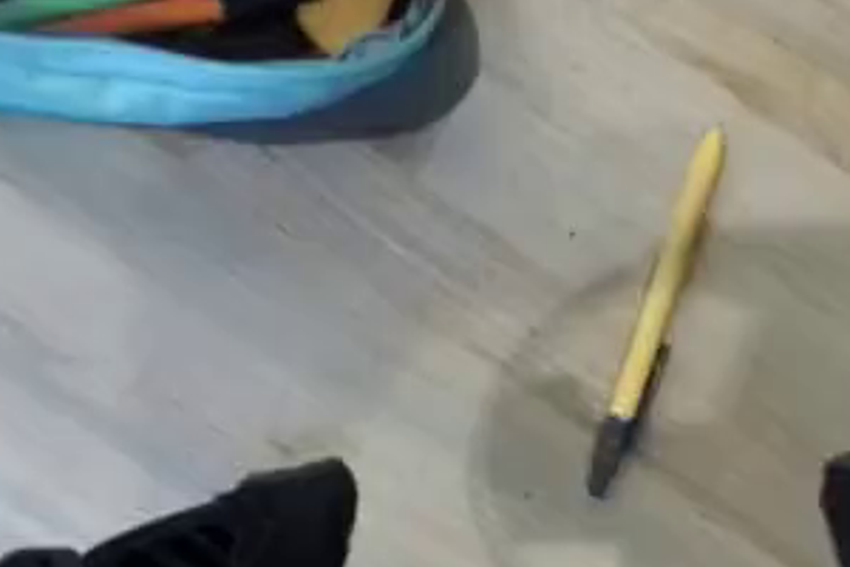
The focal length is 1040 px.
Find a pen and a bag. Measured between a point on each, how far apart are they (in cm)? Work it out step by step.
Pen: at (653, 316), depth: about 39.3 cm
Bag: at (140, 58), depth: about 31.5 cm
Difference in the image plane: about 17.7 cm
Depth difference = 39.3 - 31.5 = 7.8 cm
Total distance = sqrt(difference in the image plane^2 + depth difference^2) = sqrt(17.7^2 + 7.8^2) = 19.3 cm
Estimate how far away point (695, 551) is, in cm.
41.4
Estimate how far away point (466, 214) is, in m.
0.400
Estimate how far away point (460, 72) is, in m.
0.392
